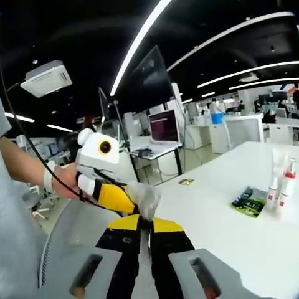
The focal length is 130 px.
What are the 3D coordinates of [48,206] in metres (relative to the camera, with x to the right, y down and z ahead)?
(-2.194, 1.225, 2.056)

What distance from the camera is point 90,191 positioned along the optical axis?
0.507ft

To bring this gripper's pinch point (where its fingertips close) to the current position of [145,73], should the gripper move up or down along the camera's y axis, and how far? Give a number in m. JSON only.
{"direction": "up", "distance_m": 0.584}

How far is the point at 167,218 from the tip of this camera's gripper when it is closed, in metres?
0.32

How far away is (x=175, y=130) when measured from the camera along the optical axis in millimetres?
846

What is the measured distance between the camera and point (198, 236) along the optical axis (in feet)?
0.92

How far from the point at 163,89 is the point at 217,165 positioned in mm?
534

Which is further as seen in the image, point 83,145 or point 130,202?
point 83,145

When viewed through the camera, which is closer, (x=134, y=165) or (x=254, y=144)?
(x=254, y=144)

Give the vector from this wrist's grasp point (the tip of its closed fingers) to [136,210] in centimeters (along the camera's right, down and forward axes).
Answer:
(-1.9, 0.1, 0.0)

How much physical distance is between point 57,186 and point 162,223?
24.5cm

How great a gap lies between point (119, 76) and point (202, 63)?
8.356ft

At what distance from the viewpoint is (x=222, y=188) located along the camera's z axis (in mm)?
464

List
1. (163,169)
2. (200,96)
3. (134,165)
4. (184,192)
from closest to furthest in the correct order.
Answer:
(184,192) < (134,165) < (163,169) < (200,96)

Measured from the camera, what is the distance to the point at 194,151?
3.67 meters

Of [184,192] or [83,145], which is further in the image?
[184,192]

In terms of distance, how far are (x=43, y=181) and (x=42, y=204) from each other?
2.88 m

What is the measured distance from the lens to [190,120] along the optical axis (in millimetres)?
4149

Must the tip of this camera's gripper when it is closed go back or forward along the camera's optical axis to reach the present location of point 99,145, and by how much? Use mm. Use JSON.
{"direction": "forward", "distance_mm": 90}

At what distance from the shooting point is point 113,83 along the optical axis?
134.99 inches

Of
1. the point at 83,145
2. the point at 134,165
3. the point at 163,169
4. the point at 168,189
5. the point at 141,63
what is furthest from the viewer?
the point at 163,169

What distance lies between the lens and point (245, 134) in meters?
1.05

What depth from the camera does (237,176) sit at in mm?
506

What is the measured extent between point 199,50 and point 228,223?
366.0cm

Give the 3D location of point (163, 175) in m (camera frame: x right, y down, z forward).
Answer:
(0.241, 0.449, 2.202)

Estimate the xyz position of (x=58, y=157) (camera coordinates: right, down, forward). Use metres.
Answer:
(-3.463, 0.280, 4.142)

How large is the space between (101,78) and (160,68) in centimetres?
302.8
